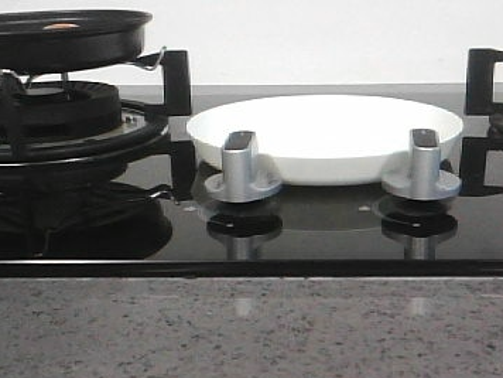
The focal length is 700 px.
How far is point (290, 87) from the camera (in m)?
0.789
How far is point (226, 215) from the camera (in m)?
0.362
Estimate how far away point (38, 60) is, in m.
0.437
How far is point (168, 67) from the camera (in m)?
0.524
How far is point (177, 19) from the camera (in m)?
0.767
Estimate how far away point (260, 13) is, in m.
0.762
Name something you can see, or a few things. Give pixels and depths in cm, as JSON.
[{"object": "black frying pan", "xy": [6, 41], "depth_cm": 42.9}, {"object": "black glass cooktop", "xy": [291, 181], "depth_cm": 39.7}]
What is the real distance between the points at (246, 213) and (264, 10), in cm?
47.3
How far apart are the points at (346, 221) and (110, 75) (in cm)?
50.4
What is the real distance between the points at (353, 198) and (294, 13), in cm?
43.6
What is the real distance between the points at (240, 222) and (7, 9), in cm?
56.9
